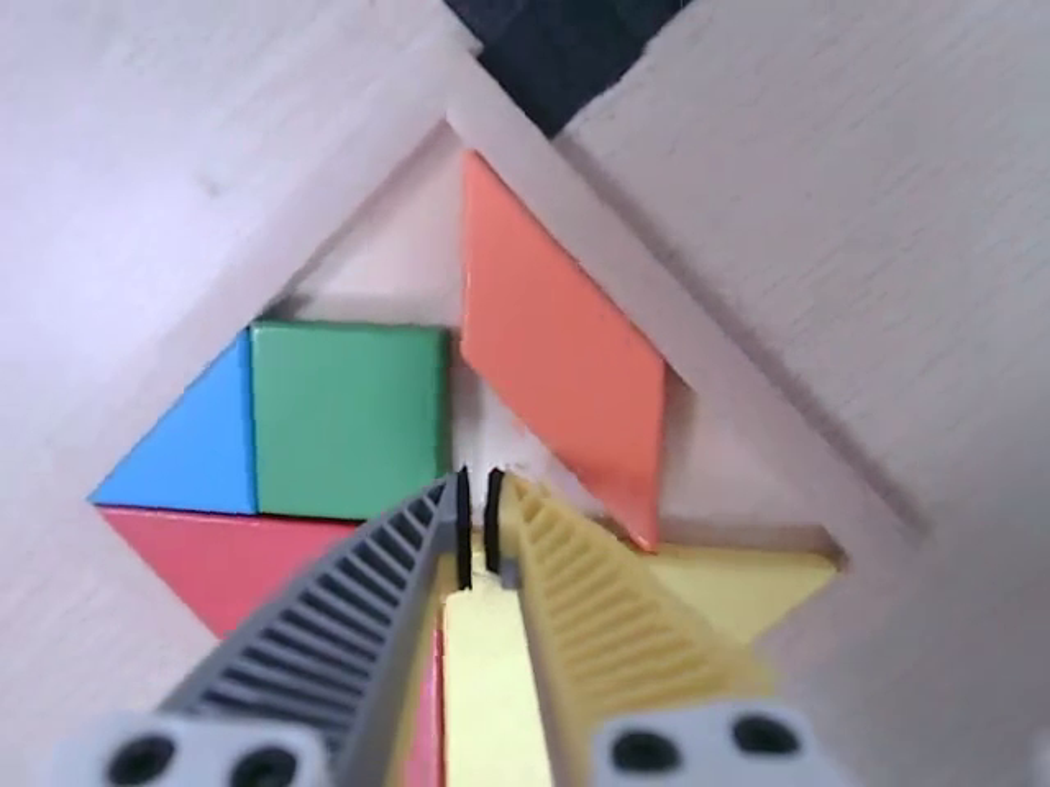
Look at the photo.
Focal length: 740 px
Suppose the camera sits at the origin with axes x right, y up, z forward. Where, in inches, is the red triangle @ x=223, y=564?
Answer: [-2.1, -1.4, 5.6]
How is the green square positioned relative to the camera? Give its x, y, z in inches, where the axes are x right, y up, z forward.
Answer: [-1.1, -0.2, 5.3]
